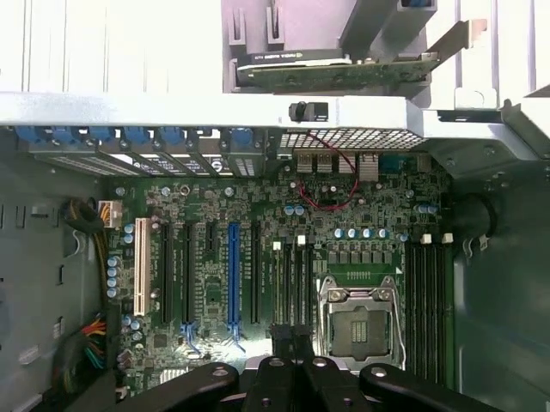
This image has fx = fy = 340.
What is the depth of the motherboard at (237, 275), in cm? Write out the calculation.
True span ≈ 31.3 cm
Edges: (108, 281), (448, 266)
Span in the image = √((448 − 108)² + (281 − 266)²) = 340 px
Distance = focal length × true span / span in the image = 340 × 31.3 / 340 = 31.3 cm
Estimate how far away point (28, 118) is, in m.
0.163
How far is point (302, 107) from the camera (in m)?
0.165
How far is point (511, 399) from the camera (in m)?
0.245
